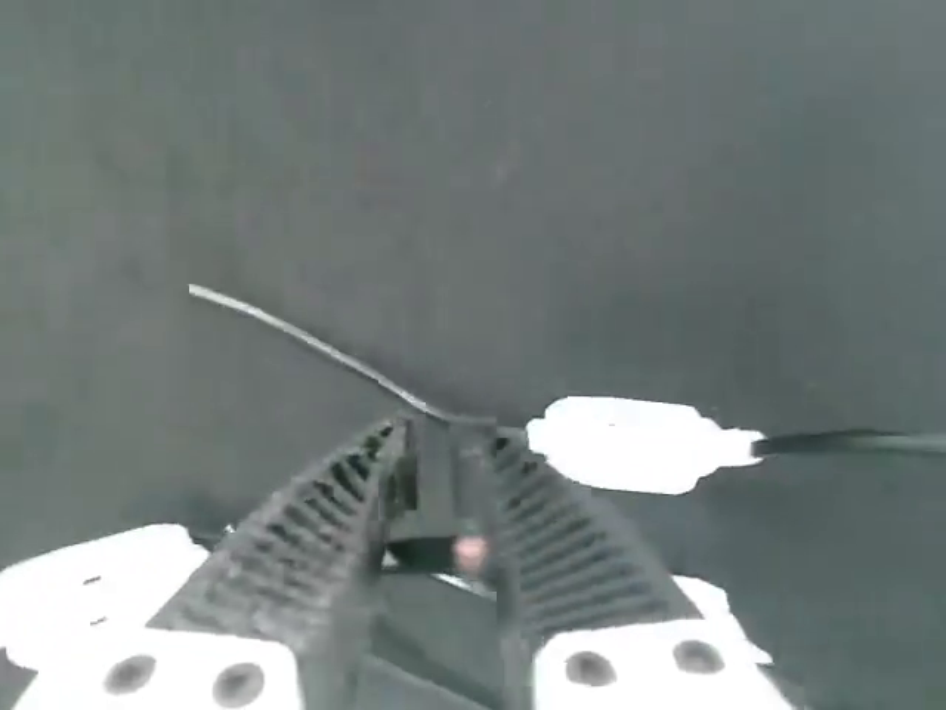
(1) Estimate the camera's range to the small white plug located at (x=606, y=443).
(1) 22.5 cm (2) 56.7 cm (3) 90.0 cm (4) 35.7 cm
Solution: (1) 22.5 cm
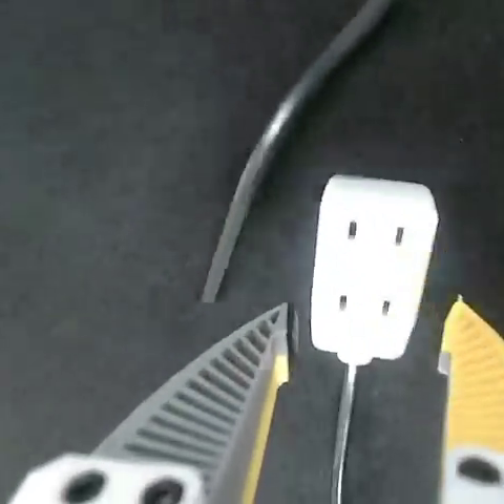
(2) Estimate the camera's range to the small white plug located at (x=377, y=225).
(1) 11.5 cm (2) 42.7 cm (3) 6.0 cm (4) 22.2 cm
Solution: (1) 11.5 cm
